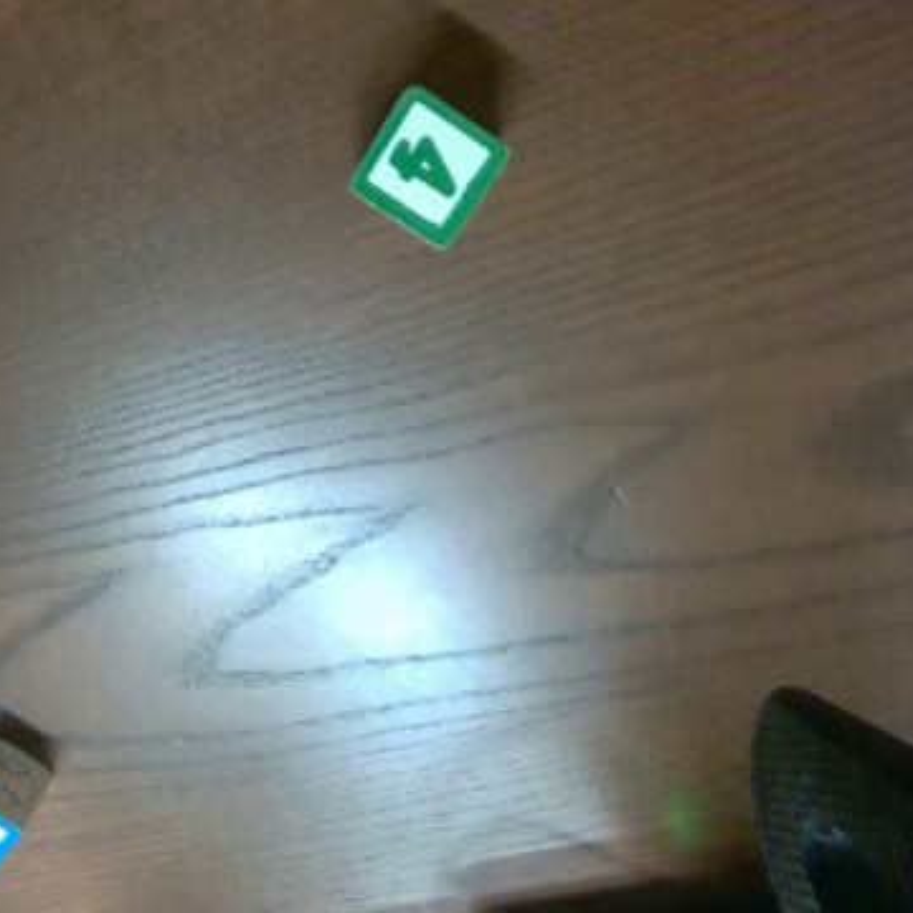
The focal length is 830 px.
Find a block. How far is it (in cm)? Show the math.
Position in the image: (432, 166)
Edges: (394, 220), (463, 116)
Span in the image = √((463 - 394)² + (220 - 116)²) = 125 px
True span ≈ 2.9 cm
Distance from the camera = focal length · true span / span in the image = 830 · 2.9 / 125 = 19.3 cm
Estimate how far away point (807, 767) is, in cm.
8.1
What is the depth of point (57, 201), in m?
0.243
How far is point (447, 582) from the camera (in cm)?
28.3
